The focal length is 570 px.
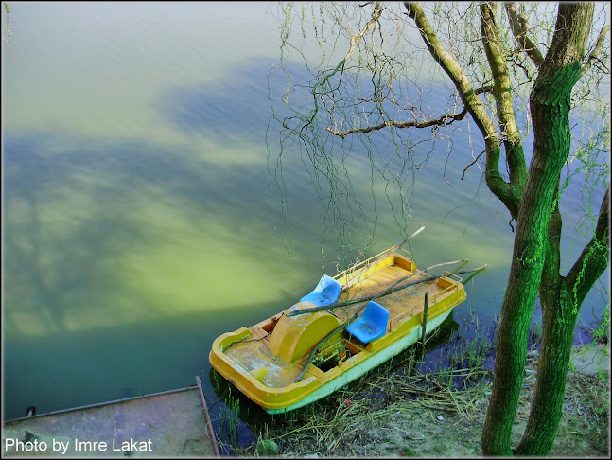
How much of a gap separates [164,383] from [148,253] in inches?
101

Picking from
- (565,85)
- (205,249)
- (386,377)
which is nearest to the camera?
(565,85)

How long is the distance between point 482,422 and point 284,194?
5428 mm

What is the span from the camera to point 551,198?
3.85 meters

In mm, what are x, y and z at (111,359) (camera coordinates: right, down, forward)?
(-2312, 1532, 6797)

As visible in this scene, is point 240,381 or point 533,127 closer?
point 533,127

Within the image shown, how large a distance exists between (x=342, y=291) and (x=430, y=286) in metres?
1.29

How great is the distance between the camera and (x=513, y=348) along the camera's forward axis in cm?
411

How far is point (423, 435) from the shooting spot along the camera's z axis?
18.1 ft

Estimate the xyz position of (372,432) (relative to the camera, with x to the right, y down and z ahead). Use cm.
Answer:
(65, 197, 559)

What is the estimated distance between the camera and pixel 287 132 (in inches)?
432

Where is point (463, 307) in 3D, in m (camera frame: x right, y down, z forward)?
(2.23, 1.09, 8.09)

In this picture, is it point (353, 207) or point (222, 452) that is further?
point (353, 207)

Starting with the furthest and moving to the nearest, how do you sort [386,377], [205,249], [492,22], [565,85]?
[205,249]
[386,377]
[492,22]
[565,85]

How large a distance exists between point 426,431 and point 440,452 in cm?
36

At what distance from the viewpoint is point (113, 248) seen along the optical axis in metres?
8.61

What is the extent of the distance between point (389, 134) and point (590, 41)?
627 cm

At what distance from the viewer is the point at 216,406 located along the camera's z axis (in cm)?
623

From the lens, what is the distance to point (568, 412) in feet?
19.1

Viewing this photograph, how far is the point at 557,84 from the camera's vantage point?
3543 millimetres

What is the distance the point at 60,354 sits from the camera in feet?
22.4

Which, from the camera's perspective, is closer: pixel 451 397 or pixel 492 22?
pixel 492 22

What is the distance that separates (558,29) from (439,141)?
27.7 feet
